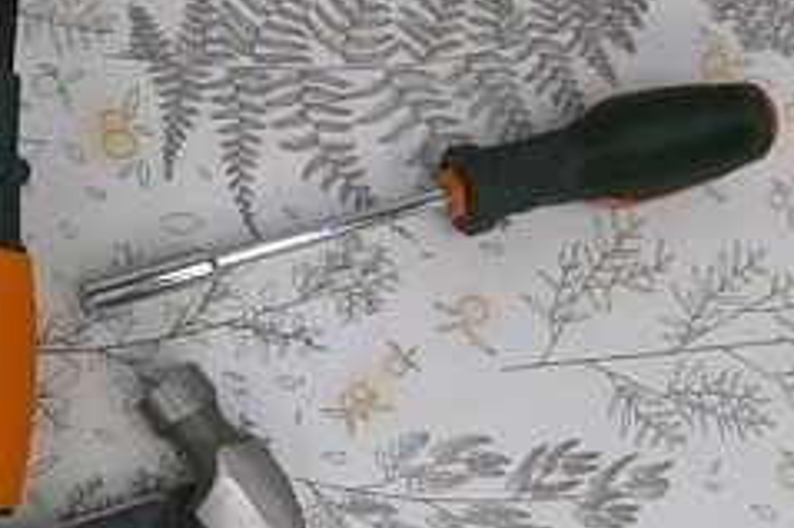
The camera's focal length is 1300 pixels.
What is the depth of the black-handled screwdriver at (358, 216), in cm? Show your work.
Actual size ~ 19.2 cm
Edge pixels: (88, 284), (775, 113)
Size in pixels = sqrt((775 - 88)**2 + (284 - 113)**2) = 708 px
Depth = focal length * actual size / size in pixels = 1300 * 19.2 / 708 = 35.3 cm
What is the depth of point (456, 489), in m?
0.352
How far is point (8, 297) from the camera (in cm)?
30.1
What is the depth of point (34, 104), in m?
0.337
